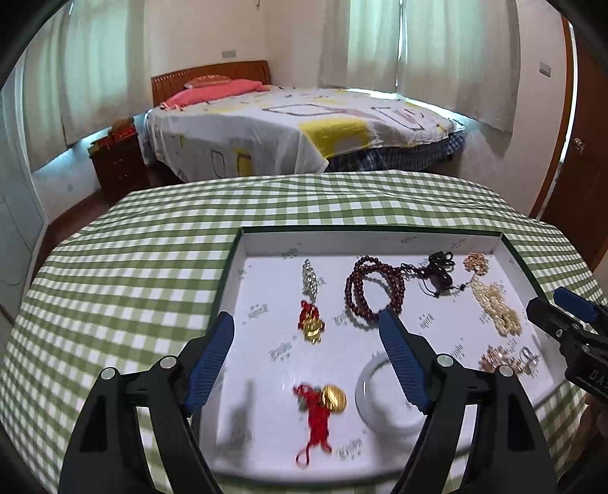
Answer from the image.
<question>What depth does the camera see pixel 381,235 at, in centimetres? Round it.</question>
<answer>The camera is 23 centimetres from pixel 381,235.</answer>
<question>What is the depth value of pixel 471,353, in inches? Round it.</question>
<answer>Estimated at 6 inches.</answer>
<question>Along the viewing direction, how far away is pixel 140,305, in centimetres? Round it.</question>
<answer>Looks like 19 centimetres.</answer>
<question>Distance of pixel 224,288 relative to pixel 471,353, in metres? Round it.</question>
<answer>About 0.22 metres apart.</answer>
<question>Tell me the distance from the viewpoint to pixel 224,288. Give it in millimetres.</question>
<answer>It's about 177 millimetres away.</answer>
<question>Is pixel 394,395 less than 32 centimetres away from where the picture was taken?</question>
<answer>Yep.</answer>
